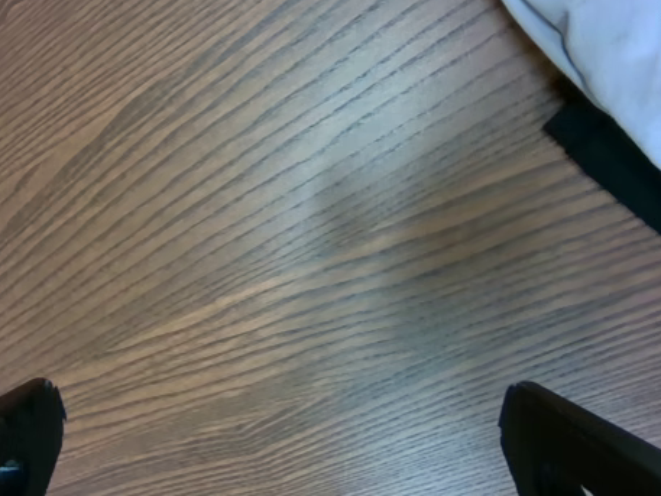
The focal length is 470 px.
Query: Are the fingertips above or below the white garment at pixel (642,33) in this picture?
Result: below
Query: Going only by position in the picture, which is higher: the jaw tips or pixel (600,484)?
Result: the jaw tips
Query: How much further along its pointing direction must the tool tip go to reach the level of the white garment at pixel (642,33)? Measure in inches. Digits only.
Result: 3.8
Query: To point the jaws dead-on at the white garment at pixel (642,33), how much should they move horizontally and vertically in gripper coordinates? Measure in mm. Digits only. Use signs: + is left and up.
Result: (-120, 67)
